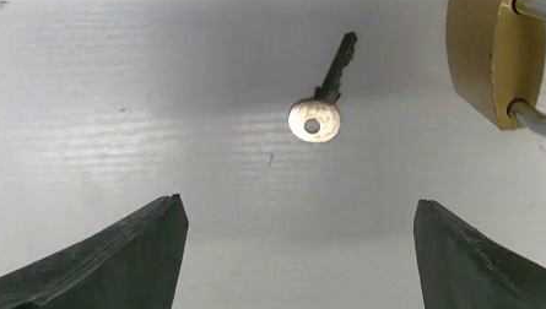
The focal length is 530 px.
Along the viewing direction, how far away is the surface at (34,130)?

The camera is 195 mm from the surface at (34,130).

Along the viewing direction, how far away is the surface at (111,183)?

The camera is 205 mm from the surface at (111,183).

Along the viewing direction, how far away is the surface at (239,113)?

The camera is 196 mm from the surface at (239,113).

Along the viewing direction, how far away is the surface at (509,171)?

The camera is 211 mm from the surface at (509,171).

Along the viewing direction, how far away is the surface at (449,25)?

The camera is 182 mm from the surface at (449,25).

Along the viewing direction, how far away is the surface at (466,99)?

The camera is 188 mm from the surface at (466,99).

